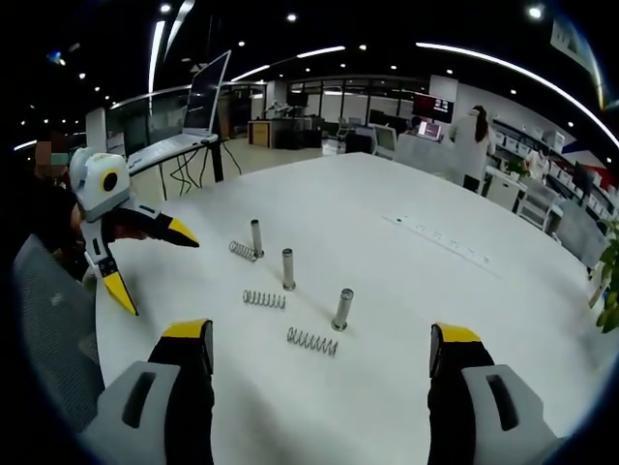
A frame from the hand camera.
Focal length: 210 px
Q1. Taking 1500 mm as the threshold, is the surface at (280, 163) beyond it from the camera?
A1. Yes.

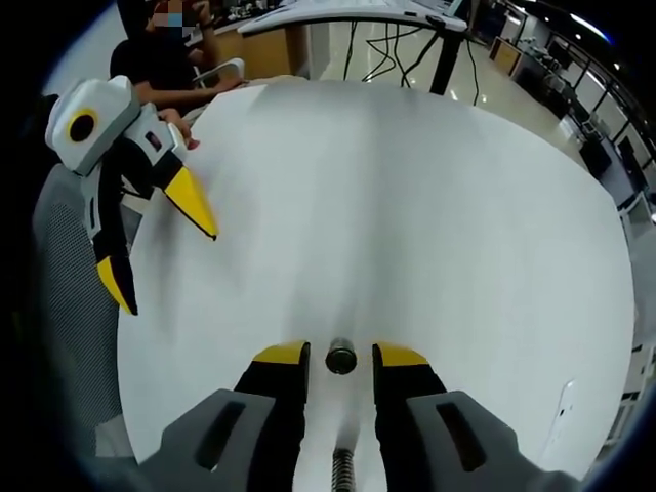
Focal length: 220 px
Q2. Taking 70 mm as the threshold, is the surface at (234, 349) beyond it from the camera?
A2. Yes.

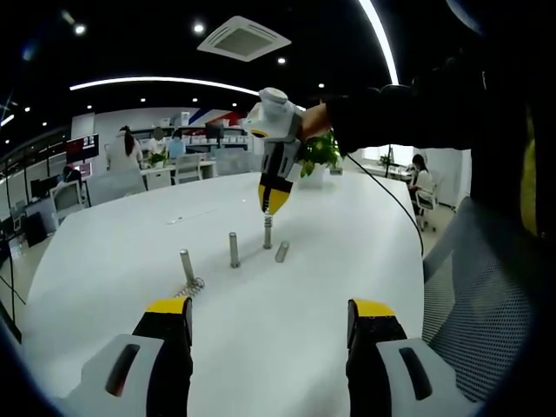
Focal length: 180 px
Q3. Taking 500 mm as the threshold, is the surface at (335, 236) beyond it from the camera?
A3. No.

